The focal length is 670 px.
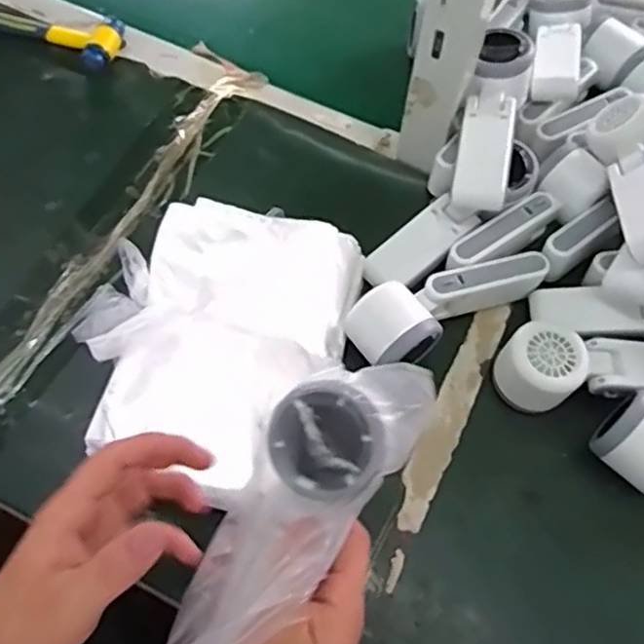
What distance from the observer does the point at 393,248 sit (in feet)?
1.801

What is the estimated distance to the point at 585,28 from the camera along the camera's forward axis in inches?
25.57

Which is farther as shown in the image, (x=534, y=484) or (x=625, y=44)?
(x=625, y=44)

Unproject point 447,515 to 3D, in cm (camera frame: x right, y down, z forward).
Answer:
(9.1, 14.0, 48.3)

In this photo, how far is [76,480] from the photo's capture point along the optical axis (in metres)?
0.346

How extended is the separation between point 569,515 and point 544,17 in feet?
1.560

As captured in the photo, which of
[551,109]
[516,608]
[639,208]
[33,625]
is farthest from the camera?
[551,109]

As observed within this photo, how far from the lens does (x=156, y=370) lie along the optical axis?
0.466m

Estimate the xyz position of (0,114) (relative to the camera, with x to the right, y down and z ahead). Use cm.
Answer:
(-30.1, -19.4, 63.4)

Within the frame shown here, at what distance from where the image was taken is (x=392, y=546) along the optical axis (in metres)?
0.470

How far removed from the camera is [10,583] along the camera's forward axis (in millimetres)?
329

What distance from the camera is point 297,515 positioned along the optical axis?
33.2 cm

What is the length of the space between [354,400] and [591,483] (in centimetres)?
26.2

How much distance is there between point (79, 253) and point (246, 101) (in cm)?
21.2

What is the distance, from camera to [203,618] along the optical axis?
33.8 cm

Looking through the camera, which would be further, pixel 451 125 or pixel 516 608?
pixel 451 125

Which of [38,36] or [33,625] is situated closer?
[33,625]

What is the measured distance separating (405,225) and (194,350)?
0.205 meters

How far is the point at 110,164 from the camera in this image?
61.2cm

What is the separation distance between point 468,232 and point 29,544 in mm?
385

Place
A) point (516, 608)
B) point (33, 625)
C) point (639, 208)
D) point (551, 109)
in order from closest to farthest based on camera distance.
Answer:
1. point (33, 625)
2. point (516, 608)
3. point (639, 208)
4. point (551, 109)

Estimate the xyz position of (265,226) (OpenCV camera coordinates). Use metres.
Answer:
(-0.044, -0.074, 0.523)

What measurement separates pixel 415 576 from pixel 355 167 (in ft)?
1.106
